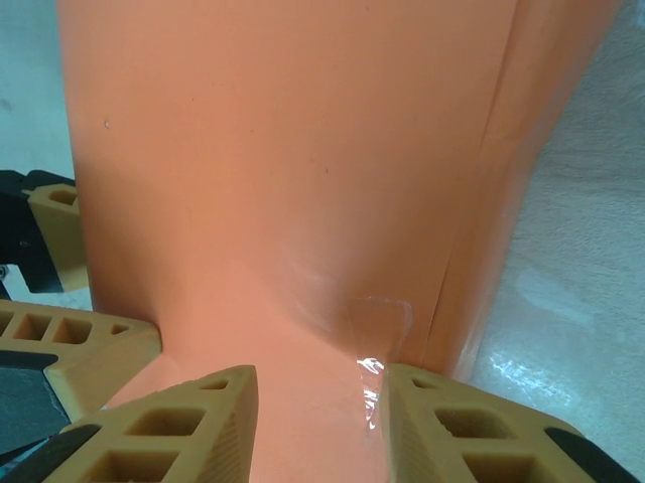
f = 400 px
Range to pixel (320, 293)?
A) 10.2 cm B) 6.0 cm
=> A
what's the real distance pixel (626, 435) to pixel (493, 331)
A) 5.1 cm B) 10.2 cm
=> A
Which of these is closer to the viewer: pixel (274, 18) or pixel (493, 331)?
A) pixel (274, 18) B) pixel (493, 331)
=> A
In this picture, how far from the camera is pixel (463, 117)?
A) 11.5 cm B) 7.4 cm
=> B
